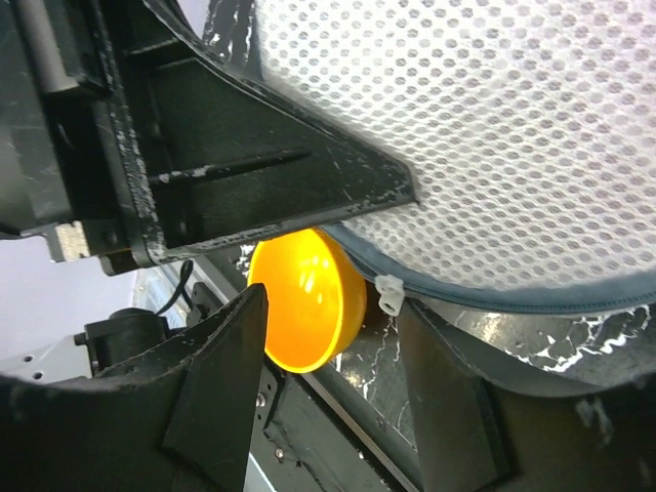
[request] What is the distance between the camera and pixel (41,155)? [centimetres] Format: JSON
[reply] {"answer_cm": 9.7}
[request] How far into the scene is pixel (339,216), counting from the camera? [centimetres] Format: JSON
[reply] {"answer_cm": 12.4}
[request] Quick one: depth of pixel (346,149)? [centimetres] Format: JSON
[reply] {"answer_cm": 12.1}
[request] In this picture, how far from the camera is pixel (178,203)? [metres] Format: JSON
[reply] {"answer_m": 0.118}
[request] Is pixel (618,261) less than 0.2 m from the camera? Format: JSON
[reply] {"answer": true}
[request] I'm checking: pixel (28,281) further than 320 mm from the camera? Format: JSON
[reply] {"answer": true}
